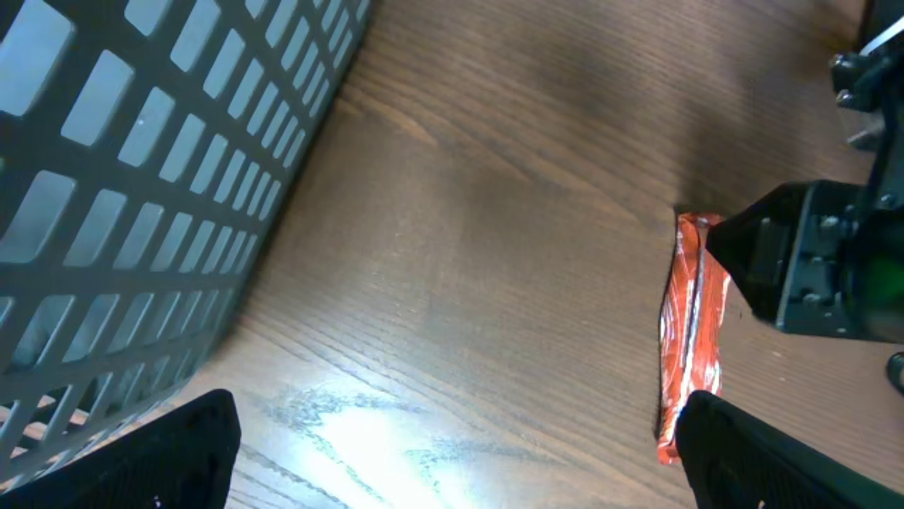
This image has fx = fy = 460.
**How far do I need to slide sideways to line up with the packet (centimetres)?**
Right: 17.4 centimeters.

**how far ahead along the gripper direction is the packet
(in centimetres)**
20.2 centimeters.

